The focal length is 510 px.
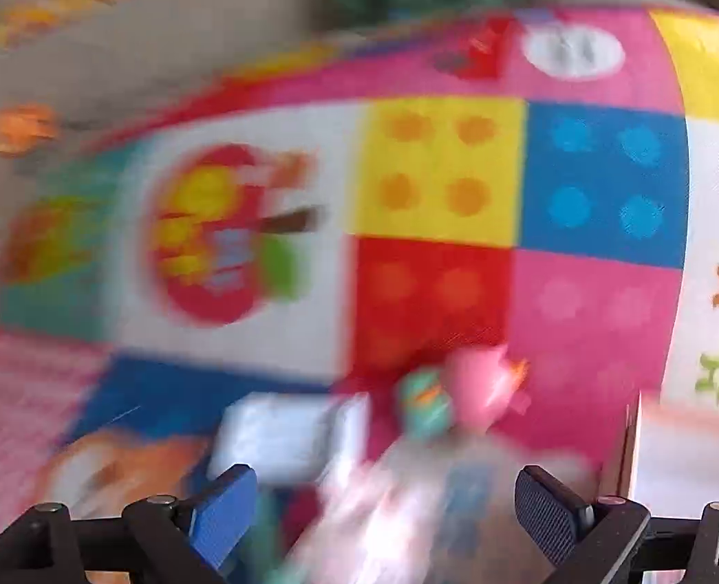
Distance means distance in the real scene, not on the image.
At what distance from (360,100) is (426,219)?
95mm

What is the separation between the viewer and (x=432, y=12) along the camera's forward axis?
0.625 m

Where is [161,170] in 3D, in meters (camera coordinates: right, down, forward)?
(-0.149, -0.094, 0.360)

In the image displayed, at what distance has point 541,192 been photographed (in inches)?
10.39

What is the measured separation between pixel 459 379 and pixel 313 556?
11.6 cm

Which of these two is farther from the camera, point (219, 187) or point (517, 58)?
point (219, 187)

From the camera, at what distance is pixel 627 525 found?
0.078m

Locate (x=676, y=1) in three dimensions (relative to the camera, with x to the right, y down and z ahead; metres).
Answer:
(0.412, -0.409, 0.510)

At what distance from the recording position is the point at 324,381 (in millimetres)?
312

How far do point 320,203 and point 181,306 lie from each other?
123 millimetres

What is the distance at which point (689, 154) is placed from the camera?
0.237 meters

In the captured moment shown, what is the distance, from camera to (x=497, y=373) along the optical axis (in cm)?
25.9

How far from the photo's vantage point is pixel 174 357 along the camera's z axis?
1.134ft

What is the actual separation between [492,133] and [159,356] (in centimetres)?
26.8

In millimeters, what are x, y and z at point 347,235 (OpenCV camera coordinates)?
(-7, -33, 301)

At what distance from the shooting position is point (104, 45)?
0.967 meters

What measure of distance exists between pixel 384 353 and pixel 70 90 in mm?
1182

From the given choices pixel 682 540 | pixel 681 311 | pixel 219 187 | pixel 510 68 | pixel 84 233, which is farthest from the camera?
pixel 84 233

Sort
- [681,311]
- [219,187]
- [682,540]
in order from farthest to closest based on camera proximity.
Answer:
1. [219,187]
2. [681,311]
3. [682,540]

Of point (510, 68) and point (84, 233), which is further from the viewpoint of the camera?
point (84, 233)

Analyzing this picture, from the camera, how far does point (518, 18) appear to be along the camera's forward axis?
356 mm

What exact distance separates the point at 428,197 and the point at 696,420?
0.182 metres
